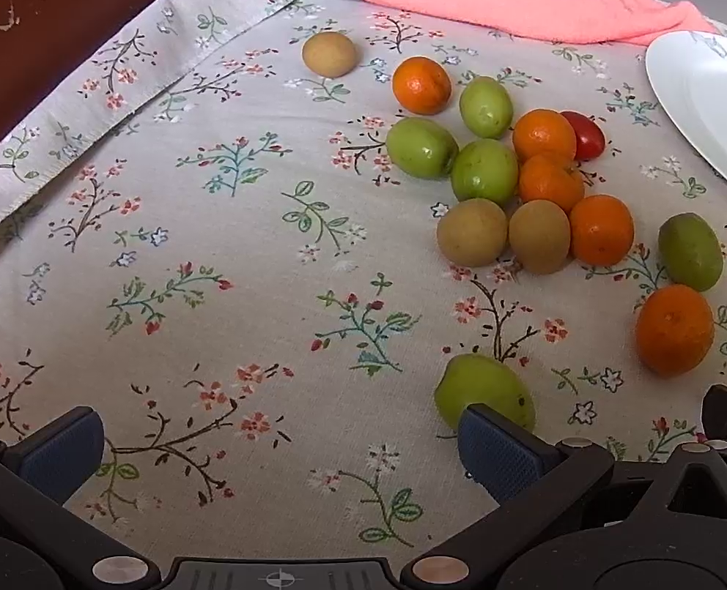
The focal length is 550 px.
camera to pixel (391, 229) distance pls 23.8 centimeters.
How far does pixel (570, 213) lie from the point of view of this shot? 21.9 centimeters.
Which is closer to the camera if you compare pixel (711, 109) and pixel (22, 405)? Pixel (22, 405).
Where along the depth axis is pixel (51, 15), counting from the camera? 25.8 centimeters.
